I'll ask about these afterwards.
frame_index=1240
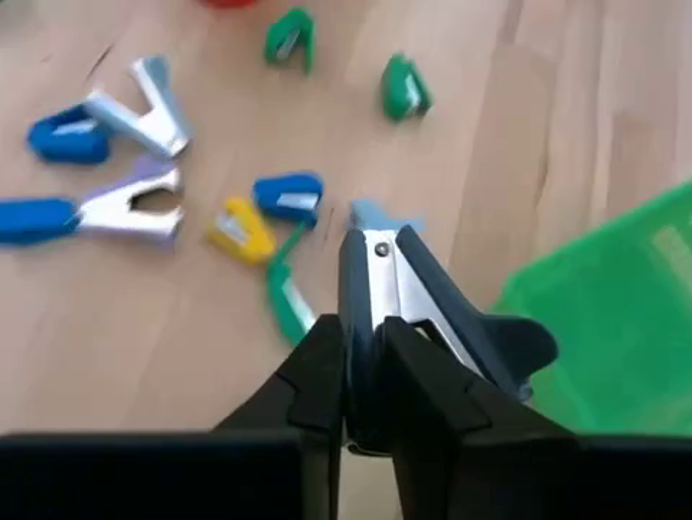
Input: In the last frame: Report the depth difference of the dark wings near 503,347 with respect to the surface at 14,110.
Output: -13.8 cm
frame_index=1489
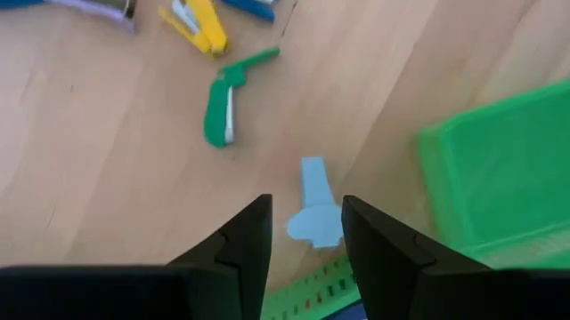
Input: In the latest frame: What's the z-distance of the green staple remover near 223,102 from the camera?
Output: 16.3 cm
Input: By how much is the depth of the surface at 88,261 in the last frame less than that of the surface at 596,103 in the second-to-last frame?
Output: 14.4 cm
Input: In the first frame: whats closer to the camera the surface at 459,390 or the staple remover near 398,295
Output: the surface at 459,390
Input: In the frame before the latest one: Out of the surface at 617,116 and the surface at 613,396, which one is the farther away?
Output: the surface at 617,116
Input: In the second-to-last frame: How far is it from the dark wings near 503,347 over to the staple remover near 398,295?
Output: 3.2 cm
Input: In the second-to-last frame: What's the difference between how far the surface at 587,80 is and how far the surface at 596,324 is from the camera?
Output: 5.9 cm
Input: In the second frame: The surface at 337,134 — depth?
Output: 18.0 cm
